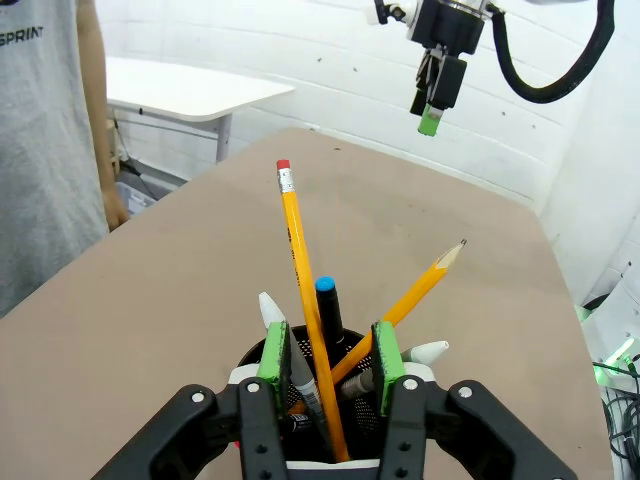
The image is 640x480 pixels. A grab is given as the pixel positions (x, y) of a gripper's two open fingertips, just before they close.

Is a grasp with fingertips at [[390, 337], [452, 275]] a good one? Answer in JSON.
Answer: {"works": true}

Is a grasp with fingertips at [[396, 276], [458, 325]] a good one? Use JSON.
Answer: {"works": true}

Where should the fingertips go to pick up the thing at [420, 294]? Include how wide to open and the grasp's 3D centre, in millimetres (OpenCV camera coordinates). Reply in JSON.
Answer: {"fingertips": [[405, 286], [444, 317]], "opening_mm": 31, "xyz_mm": [62, 33, 204]}

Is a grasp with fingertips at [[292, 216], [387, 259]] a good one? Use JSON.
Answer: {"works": false, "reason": "finger_hits_object"}

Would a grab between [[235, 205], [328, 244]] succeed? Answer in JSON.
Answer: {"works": true}

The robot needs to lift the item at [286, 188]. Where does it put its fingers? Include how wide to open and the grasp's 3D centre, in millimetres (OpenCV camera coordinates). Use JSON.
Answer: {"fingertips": [[258, 241], [311, 242]], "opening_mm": 30, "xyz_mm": [-18, -2, 197]}

